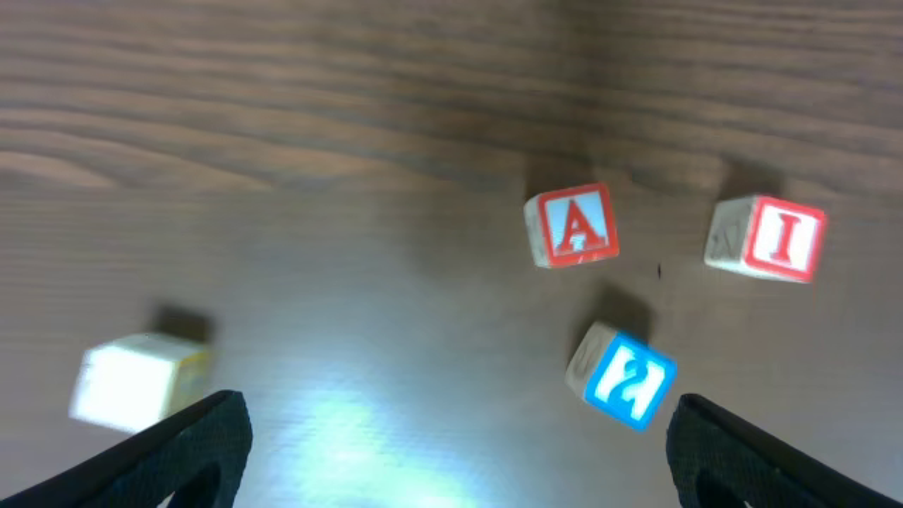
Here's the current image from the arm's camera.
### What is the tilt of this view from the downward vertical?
1 deg

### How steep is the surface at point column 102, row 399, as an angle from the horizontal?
8 deg

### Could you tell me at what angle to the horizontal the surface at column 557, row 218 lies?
2 deg

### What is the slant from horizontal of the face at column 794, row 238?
2 deg

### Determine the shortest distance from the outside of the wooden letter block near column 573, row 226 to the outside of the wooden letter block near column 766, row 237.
49 mm

